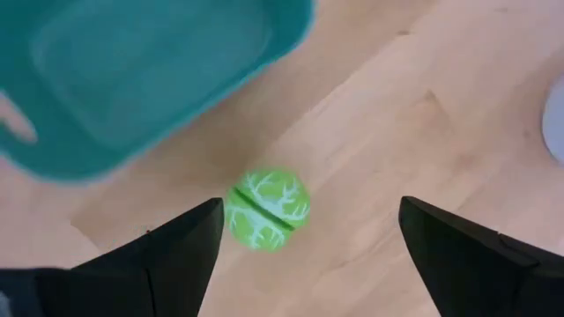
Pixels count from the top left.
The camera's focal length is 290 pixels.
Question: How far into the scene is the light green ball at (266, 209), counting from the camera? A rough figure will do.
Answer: 16cm.

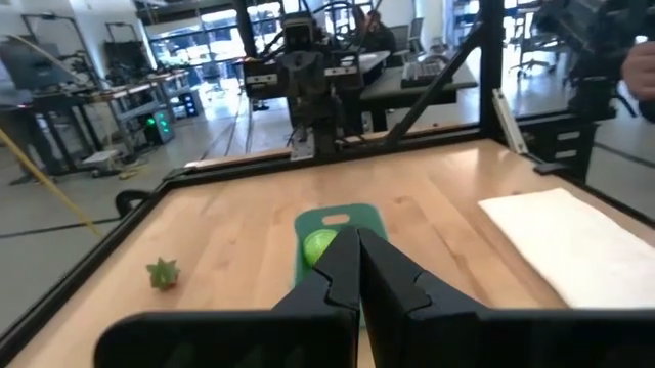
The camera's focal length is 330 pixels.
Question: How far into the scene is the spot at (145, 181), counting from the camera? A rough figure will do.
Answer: 338cm.

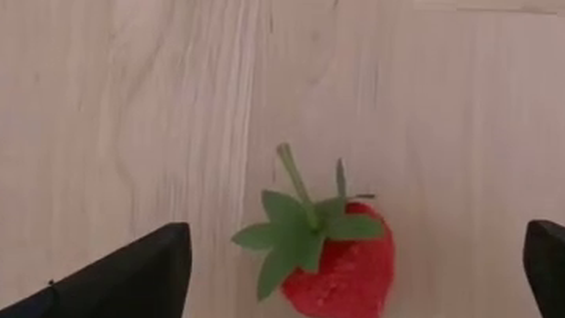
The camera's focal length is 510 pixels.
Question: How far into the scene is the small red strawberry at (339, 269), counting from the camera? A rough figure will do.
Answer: 12cm.

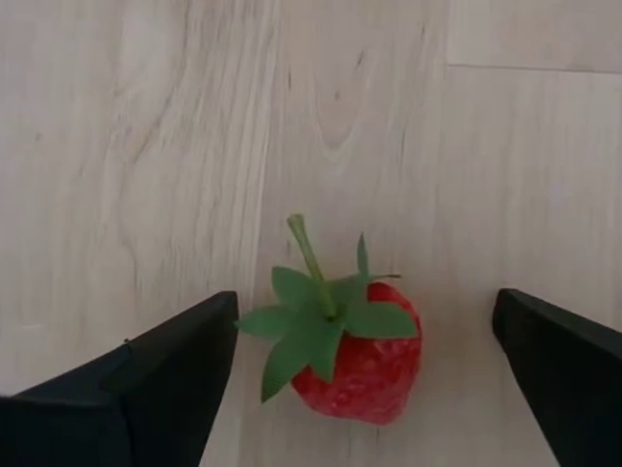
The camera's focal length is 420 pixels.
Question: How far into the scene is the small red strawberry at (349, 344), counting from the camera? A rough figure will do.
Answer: 8cm.

